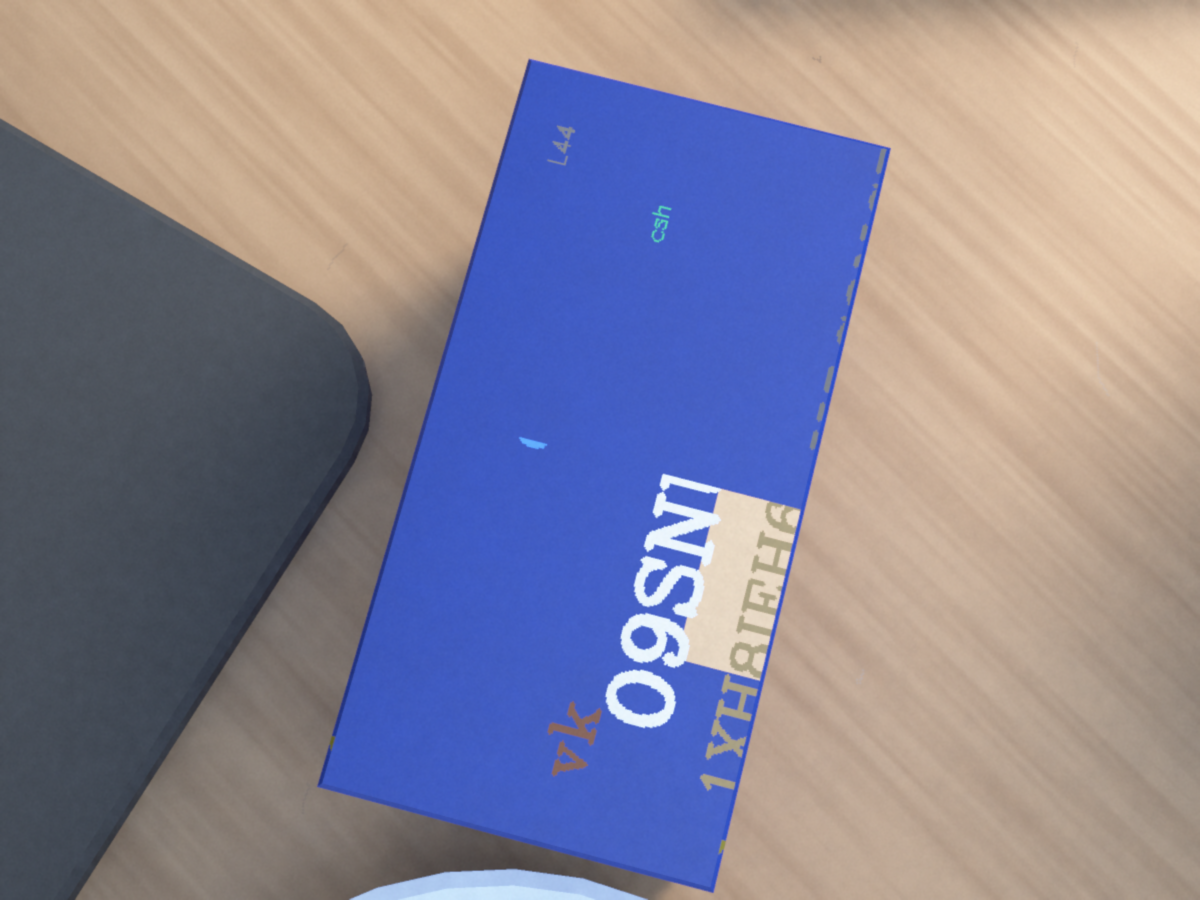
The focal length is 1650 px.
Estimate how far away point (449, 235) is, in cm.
37.8
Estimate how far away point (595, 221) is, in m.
0.29
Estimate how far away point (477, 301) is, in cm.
29.0
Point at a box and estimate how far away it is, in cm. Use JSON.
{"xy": [611, 477], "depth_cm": 28.4}
